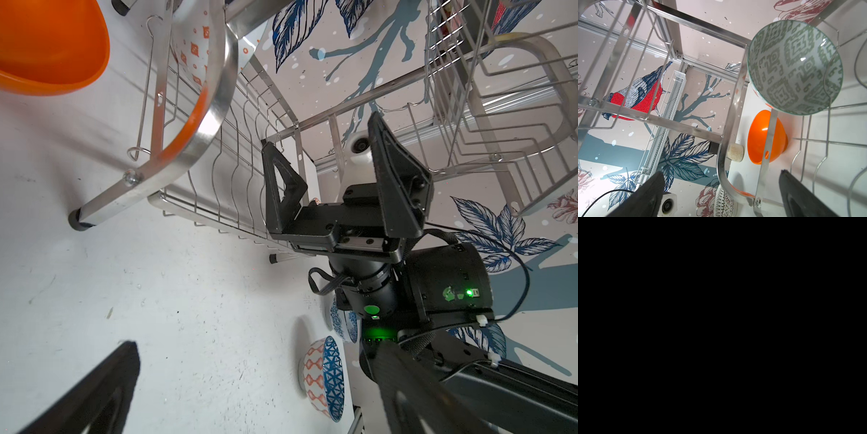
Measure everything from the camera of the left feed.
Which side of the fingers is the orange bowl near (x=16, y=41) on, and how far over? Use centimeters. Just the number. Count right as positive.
-16

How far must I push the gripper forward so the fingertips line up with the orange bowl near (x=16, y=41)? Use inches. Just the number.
5

